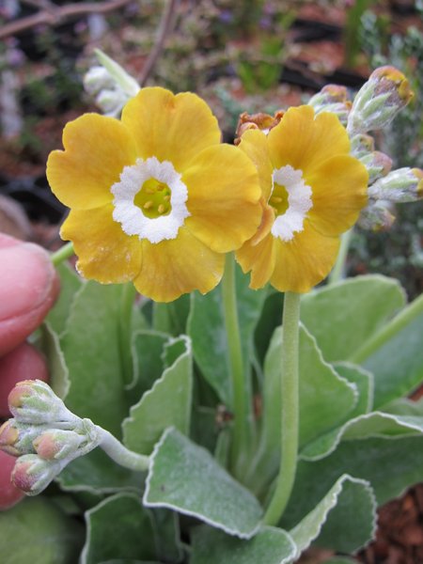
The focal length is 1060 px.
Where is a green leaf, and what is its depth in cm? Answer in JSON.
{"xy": [314, 403], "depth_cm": 18.9}
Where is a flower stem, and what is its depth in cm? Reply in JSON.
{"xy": [287, 409], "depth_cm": 16.6}
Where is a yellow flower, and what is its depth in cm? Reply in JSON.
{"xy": [154, 195], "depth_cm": 15.6}
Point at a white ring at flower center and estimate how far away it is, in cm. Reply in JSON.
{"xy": [135, 212], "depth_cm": 15.2}
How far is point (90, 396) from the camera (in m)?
0.196
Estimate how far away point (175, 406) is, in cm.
18.4
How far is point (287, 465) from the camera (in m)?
0.174
